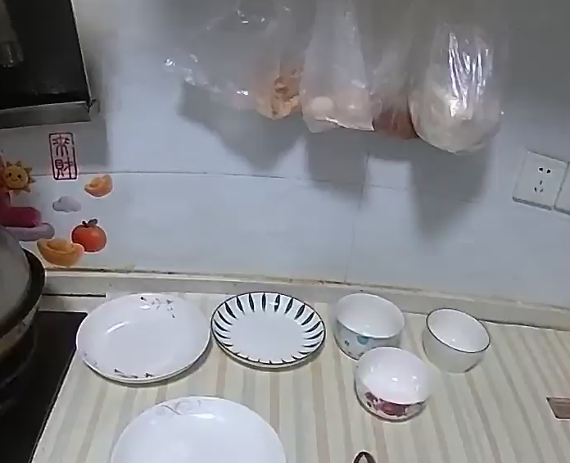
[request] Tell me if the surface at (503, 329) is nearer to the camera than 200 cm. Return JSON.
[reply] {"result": true}
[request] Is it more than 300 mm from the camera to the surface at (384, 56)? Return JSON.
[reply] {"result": true}
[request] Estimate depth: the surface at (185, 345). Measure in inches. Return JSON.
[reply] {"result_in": 30.5}
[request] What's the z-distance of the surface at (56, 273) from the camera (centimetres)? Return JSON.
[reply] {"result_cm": 85.2}
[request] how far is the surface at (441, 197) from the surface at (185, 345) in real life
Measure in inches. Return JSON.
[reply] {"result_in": 19.3}
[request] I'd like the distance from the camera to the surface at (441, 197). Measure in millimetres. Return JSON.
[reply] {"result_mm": 821}
